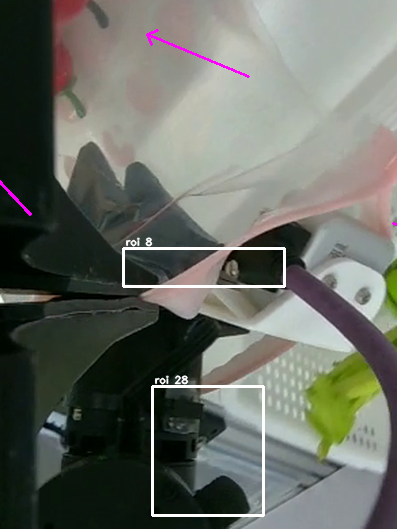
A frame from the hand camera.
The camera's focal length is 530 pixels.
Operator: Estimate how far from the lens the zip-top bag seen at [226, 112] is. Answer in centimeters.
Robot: 35.0 cm
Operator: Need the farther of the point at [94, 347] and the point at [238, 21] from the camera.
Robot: The point at [238, 21]
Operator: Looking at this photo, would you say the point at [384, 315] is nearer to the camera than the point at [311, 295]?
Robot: No
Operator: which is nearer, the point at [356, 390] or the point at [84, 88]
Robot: The point at [84, 88]
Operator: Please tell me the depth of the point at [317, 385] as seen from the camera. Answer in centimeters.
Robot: 43.0 cm
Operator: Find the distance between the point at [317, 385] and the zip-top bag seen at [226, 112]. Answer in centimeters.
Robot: 22.8 cm
